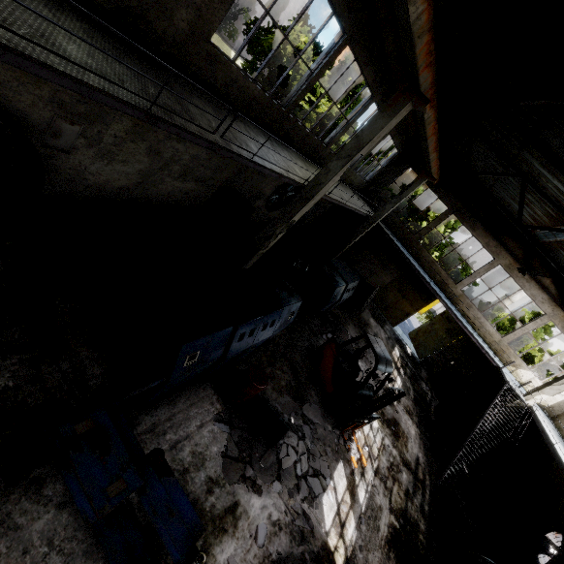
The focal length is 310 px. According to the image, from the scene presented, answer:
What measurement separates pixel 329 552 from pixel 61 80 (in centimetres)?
966

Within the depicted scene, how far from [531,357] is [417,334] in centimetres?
2723

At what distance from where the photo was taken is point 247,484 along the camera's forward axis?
6.51 m

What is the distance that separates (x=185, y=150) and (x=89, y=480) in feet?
27.1

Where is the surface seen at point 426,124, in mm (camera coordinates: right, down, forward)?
(4736, -5141, 10121)

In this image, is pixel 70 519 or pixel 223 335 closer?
pixel 70 519

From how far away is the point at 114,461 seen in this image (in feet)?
11.8

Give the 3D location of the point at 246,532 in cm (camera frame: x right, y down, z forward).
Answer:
(-67, 475, 587)

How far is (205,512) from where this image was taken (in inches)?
220

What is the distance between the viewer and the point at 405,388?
1638 cm

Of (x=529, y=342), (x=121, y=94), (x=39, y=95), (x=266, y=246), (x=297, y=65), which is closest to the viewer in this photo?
(x=121, y=94)

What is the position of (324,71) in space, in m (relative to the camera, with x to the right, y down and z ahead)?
(1.32, -6.58, 9.70)

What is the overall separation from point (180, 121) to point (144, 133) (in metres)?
3.24

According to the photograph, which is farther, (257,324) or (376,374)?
(376,374)

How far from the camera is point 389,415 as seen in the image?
13068mm

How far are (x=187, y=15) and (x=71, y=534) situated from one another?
29.3 feet

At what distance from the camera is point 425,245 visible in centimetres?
4161

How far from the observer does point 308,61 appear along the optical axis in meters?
18.0

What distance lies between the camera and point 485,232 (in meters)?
18.7

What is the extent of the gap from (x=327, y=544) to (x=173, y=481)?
506 cm

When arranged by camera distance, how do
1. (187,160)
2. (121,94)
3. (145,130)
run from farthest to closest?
1. (187,160)
2. (145,130)
3. (121,94)

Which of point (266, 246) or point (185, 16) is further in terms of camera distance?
point (266, 246)

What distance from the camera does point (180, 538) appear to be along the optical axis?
11.9 feet
